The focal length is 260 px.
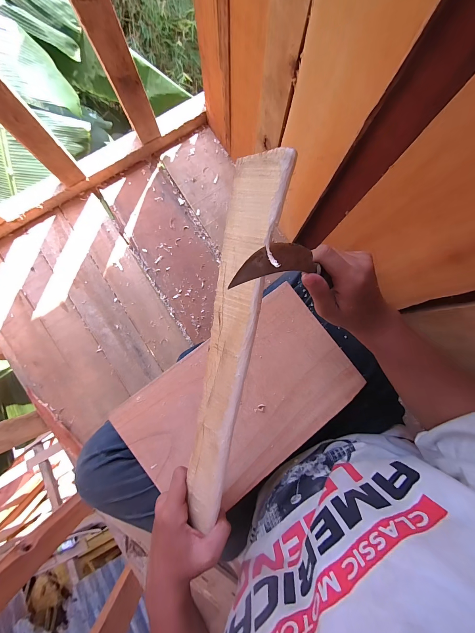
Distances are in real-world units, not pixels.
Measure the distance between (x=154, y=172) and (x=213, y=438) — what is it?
0.656 m

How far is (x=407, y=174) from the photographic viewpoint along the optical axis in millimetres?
280

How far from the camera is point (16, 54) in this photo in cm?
100.3

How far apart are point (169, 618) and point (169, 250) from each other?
0.613 m

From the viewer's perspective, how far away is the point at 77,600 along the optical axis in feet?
4.257

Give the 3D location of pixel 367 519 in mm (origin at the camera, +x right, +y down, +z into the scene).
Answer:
(120, 189, 244)

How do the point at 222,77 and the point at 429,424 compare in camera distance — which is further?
the point at 222,77

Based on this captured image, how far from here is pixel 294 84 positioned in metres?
0.344

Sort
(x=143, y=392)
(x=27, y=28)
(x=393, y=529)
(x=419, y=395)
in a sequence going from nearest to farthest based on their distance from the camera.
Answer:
(x=393, y=529) < (x=419, y=395) < (x=143, y=392) < (x=27, y=28)

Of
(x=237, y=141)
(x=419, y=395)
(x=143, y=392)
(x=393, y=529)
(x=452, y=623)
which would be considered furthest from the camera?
(x=237, y=141)

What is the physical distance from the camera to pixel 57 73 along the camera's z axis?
3.562ft

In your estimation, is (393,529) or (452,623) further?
(393,529)

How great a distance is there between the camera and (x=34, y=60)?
40.72 inches

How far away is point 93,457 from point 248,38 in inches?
24.74

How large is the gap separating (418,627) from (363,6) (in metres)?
0.461

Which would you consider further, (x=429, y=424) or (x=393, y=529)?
(x=429, y=424)

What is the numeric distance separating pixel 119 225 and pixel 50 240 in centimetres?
17.1

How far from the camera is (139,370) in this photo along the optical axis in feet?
2.022

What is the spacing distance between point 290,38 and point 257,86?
0.357 ft

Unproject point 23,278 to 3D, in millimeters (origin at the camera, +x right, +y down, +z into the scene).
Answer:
(-520, -92, 638)

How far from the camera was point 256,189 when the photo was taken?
0.196 m

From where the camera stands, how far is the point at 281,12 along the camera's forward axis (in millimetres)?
298

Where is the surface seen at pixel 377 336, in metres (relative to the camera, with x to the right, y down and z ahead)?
(0.163, 0.024, 0.306)
